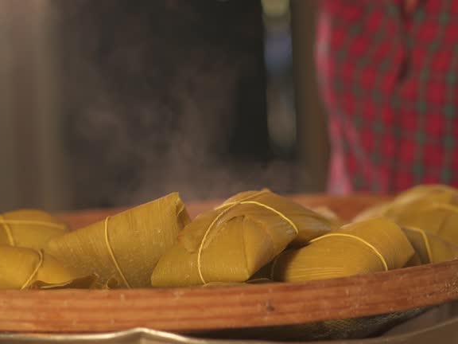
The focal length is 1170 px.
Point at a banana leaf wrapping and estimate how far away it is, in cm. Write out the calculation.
Position in the image: (237, 239)
Edges: (151, 277), (310, 210)
Size in the image = sqrt((310 - 151)**2 + (277 - 210)**2) = 173 px
Actual size ~ 11.5 cm
Depth = focal length * actual size / size in the image = 1170 * 11.5 / 173 = 77.8 cm
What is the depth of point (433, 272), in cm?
73.2
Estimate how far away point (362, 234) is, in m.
0.805
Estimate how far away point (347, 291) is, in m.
0.703
